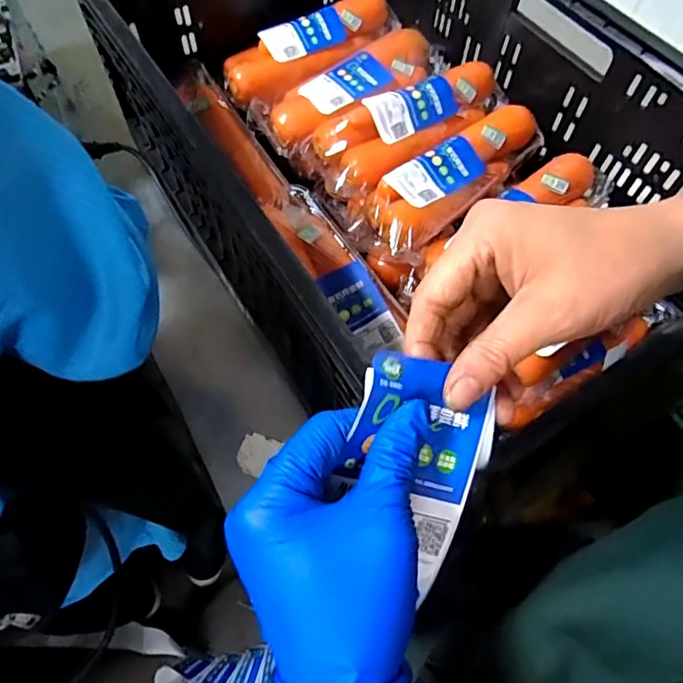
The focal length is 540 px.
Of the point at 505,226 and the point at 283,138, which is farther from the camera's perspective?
the point at 283,138

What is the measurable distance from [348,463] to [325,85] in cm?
50.0

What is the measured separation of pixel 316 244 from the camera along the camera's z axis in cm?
49.2

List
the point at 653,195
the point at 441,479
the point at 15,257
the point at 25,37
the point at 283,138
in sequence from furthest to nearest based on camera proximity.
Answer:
the point at 25,37 > the point at 283,138 > the point at 653,195 > the point at 15,257 > the point at 441,479

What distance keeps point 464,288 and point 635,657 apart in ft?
0.49

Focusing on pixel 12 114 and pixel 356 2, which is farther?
pixel 356 2

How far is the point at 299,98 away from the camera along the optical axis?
587mm

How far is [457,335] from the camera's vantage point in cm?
24.7

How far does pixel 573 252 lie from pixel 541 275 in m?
0.01

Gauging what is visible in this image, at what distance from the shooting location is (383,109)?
54.0cm

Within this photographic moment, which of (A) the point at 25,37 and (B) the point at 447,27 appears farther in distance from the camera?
(A) the point at 25,37

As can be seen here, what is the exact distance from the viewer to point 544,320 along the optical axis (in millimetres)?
211

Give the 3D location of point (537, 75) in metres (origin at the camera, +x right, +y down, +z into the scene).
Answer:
(0.210, -0.287, 0.562)

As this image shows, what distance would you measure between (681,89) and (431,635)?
469 mm

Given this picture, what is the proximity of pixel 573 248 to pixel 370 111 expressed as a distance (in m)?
0.39

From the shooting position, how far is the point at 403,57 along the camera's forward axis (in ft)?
2.02

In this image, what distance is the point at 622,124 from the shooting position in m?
0.51

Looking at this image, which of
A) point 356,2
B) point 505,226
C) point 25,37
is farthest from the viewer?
point 25,37

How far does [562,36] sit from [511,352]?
449mm

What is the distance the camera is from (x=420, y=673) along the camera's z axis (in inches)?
12.25

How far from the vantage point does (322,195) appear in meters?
0.63

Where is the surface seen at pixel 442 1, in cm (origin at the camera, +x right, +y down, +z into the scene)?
(12.1, -40.9, 62.3)

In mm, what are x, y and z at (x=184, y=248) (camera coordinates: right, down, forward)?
(-197, -119, 667)
